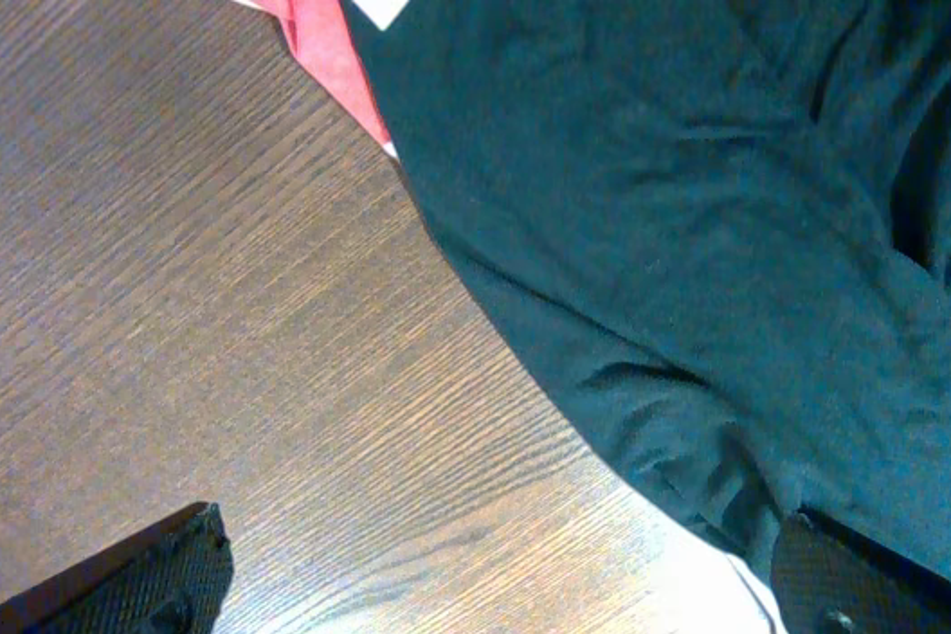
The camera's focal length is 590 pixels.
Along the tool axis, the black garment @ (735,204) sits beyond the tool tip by 17.2 cm.
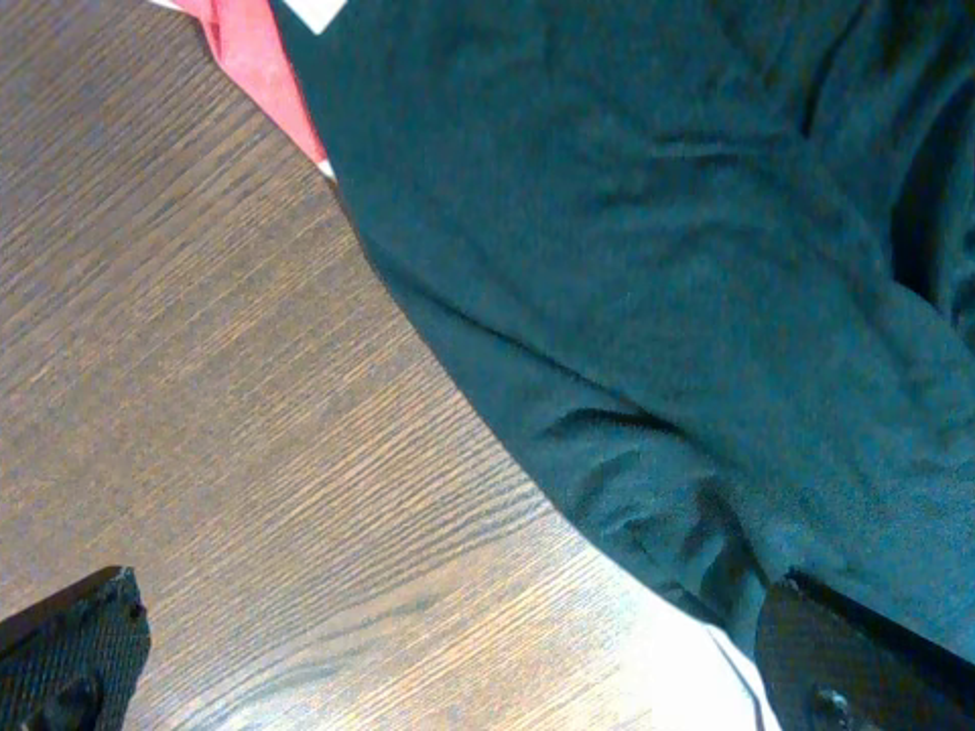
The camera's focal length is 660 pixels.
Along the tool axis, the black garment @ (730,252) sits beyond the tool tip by 17.0 cm.
